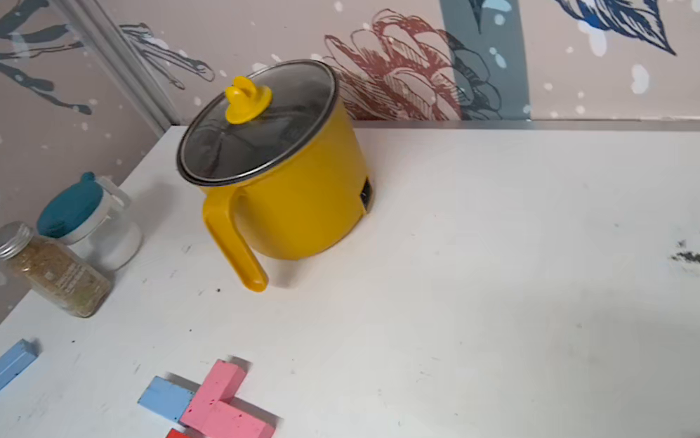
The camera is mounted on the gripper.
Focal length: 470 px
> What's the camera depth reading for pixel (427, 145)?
22.1 inches
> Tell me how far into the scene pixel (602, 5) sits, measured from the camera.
17.6 inches
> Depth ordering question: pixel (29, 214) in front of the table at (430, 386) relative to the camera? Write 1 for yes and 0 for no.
0
